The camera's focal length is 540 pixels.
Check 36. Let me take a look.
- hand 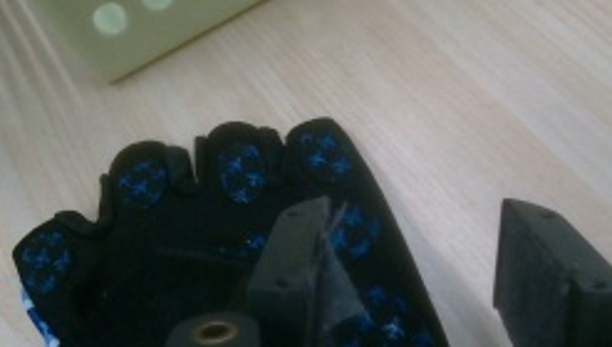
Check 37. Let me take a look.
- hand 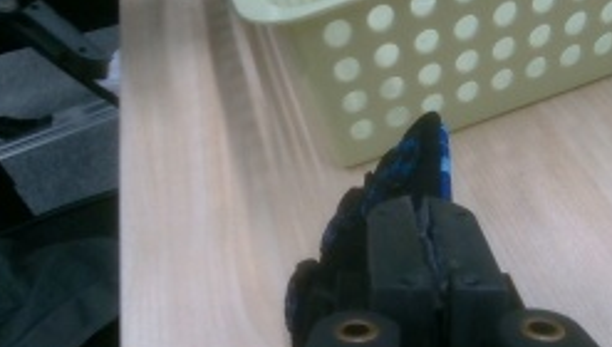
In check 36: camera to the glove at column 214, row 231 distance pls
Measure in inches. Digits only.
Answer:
4.6
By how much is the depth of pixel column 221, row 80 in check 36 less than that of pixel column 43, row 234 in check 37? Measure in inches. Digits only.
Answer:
12.6
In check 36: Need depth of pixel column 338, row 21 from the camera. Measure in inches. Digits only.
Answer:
7.0
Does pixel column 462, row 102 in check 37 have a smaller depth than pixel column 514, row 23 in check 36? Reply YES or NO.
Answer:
NO
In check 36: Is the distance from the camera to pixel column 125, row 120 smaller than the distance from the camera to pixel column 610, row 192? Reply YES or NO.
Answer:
NO
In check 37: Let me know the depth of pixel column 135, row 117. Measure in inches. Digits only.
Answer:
11.7
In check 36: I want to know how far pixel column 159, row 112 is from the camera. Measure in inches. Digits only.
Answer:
6.7
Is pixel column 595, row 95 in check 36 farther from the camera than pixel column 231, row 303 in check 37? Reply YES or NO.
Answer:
NO
